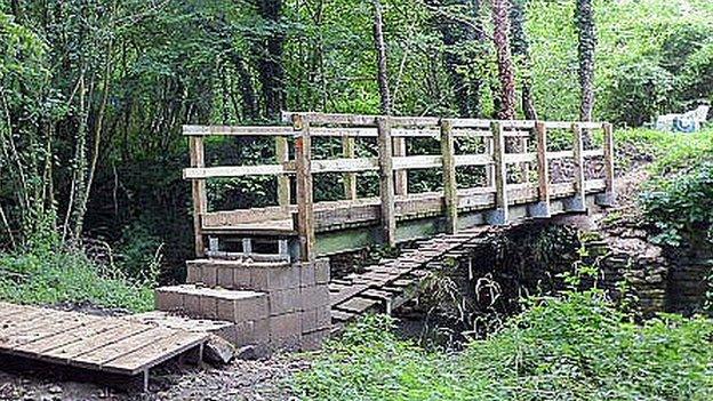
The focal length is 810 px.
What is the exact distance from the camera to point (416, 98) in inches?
615

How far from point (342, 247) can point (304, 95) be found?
7258 millimetres

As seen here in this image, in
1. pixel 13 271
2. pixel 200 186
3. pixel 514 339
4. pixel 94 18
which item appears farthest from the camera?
pixel 94 18

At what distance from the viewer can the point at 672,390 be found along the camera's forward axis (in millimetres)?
4934

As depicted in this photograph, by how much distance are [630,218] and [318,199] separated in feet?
15.5

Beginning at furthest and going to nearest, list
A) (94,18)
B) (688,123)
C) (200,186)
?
(688,123)
(94,18)
(200,186)

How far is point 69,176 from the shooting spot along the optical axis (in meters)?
13.1

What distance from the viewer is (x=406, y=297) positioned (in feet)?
30.3

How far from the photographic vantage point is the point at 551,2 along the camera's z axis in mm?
18672

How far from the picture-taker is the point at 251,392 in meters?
4.84

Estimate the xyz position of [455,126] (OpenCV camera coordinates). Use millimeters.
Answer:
(1050, -789, 8648)

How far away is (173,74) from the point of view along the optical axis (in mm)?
12641

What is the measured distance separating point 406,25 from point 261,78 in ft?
9.14

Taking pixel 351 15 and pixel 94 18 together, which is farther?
pixel 351 15

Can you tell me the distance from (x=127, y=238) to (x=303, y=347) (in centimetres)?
761

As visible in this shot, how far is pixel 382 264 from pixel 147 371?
564cm

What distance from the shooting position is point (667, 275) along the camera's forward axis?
35.0 ft

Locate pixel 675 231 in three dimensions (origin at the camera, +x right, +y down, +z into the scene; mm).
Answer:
(4229, 408, 10781)

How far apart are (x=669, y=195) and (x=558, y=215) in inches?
58.7

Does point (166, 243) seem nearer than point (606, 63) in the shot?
Yes

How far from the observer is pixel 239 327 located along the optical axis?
617 cm

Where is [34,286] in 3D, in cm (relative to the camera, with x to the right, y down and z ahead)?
(-330, 88, 834)
